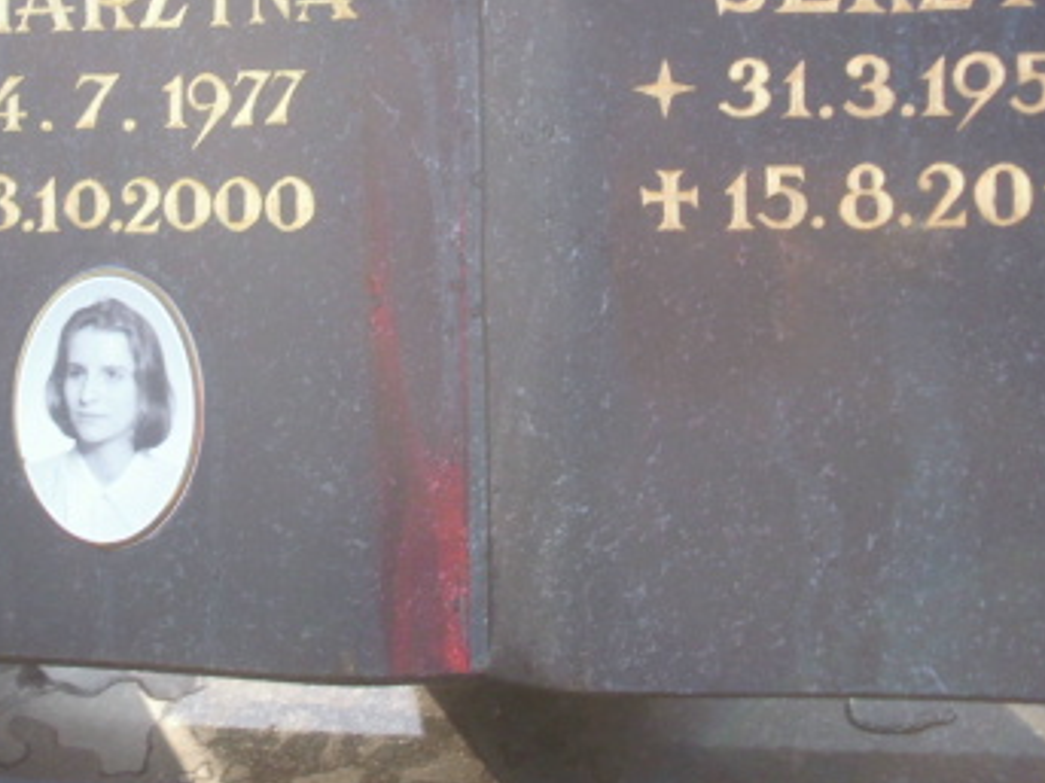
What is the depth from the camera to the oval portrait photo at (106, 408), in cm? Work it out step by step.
Edges: (106, 271), (106, 546)
Actual size across the line of sight ≈ 14.6 cm
Apparent size = 546 - 271 = 275 px
Focal length ≈ 2080 px
Distance = focal length · actual size / apparent size = 2080 · 14.6 / 275 = 110.4 cm
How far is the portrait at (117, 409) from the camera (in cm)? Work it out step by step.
Edges: (107, 272), (107, 547)
Actual size across the line of sight ≈ 14.6 cm
Apparent size = 547 - 272 = 275 px
Distance = focal length · actual size / apparent size = 2080 · 14.6 / 275 = 110.4 cm
